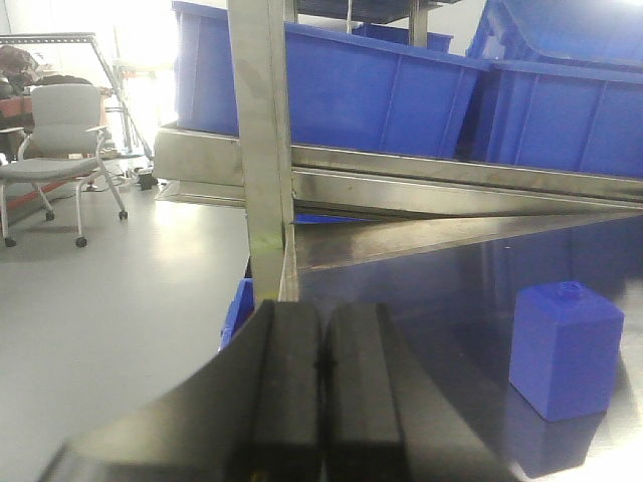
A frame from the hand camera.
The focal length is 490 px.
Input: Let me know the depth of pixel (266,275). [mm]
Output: The depth is 680 mm.
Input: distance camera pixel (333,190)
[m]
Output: 0.668 m.
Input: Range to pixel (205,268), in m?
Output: Roughly 2.307 m from the viewpoint.
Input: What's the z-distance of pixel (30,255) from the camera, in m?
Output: 2.511 m.
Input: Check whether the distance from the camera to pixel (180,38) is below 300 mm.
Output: Nope.
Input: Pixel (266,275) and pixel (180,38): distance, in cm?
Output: It comes to 34.2 cm.
